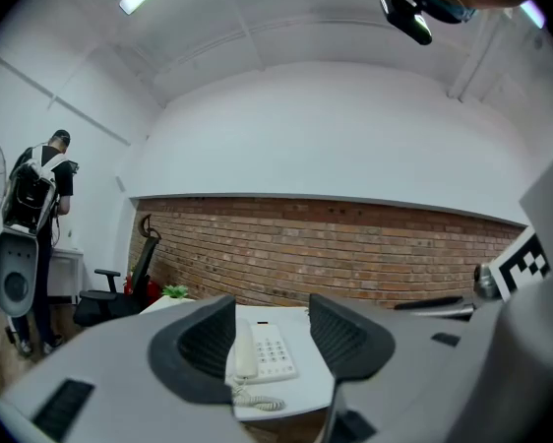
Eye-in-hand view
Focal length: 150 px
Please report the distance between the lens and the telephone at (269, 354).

about 13 in

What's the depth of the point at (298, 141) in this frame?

about 38 in

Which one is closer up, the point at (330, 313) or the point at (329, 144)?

the point at (330, 313)

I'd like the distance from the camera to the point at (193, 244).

about 46 in

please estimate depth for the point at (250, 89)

about 49 in

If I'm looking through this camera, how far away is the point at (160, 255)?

about 48 in

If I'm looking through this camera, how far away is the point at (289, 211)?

about 40 in

